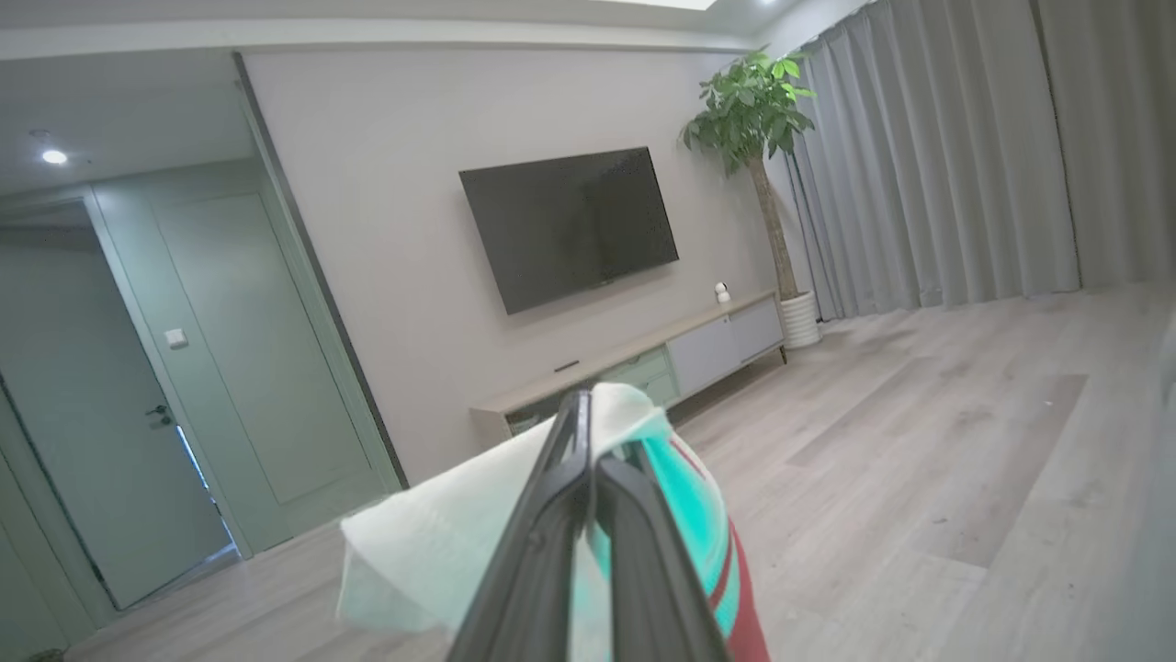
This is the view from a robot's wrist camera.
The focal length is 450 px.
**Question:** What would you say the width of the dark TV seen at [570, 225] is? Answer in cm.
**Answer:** Maybe 73.2 cm.

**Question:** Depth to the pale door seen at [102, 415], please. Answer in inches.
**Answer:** 92.7 in.

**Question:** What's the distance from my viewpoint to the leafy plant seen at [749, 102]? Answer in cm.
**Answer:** 286.0 cm, roughly.

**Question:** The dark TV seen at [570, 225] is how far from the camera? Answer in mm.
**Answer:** It's 2515 mm away.

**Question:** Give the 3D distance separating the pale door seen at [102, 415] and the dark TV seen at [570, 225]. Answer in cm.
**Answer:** Around 276.1 cm, point to point.

